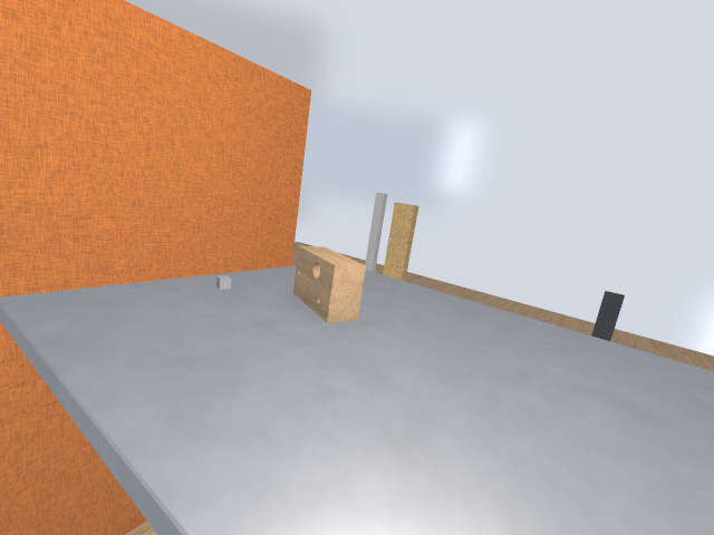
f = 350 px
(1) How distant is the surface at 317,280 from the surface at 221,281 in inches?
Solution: Roughly 8.3 inches
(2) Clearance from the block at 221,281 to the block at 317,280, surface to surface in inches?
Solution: Roughly 5.1 inches
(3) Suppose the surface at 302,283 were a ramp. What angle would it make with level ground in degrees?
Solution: Roughly 90 degrees
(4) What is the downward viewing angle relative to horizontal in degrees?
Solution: Roughly 12 degrees
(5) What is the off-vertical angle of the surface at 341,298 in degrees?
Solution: Roughly 0 degrees
